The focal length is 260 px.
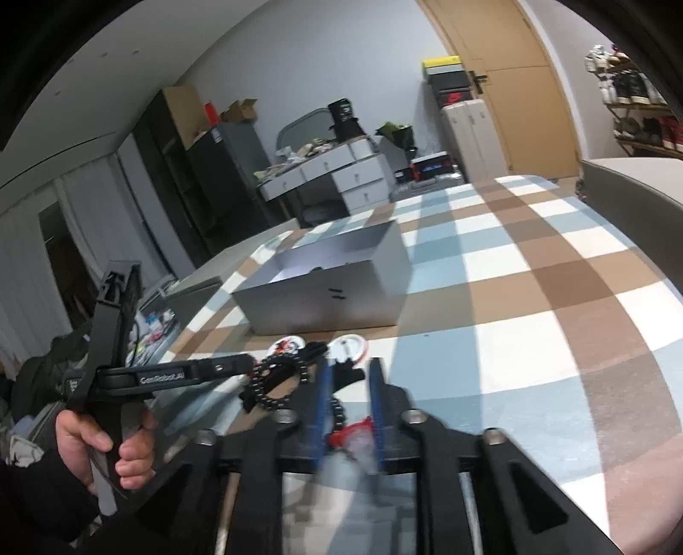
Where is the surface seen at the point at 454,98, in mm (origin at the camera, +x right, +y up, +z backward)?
(688, 1279, -1241)

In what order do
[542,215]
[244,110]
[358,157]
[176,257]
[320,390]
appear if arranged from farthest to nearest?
1. [176,257]
2. [244,110]
3. [358,157]
4. [542,215]
5. [320,390]

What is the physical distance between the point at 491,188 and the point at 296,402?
1.821 feet

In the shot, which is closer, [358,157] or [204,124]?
[358,157]

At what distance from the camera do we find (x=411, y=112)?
167.1 centimetres

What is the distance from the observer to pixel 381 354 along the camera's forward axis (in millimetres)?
199

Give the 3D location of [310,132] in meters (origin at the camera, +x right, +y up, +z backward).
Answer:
(-0.318, 1.393, -1.901)

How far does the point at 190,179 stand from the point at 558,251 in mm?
2810

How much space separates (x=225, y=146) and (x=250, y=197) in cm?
50.9

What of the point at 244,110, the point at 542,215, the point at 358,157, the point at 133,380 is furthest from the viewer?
the point at 244,110

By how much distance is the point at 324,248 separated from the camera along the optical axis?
317 mm

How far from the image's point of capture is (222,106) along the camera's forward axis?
194.4 cm

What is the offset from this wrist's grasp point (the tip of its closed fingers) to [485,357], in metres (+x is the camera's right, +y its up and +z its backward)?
(0.089, -0.003, -0.024)

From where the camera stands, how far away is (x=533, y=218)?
27.8 cm

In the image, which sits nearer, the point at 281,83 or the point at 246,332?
the point at 246,332

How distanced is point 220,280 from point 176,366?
0.439 metres

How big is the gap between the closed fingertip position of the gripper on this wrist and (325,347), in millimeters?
92

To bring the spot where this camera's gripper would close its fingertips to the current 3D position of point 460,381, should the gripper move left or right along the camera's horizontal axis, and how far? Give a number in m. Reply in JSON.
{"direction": "right", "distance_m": 0.068}

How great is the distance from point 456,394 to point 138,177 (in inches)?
140.52

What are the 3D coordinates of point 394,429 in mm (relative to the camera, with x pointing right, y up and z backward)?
(15, -42, -75)

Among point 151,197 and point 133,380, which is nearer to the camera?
point 133,380

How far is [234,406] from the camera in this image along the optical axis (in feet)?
0.687

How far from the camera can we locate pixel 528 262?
0.211 metres

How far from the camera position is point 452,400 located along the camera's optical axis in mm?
138

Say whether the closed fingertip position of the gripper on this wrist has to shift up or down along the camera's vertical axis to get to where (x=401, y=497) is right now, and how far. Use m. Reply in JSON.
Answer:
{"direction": "down", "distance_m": 0.061}

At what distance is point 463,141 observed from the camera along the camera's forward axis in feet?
4.263

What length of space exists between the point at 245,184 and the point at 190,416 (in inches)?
81.68
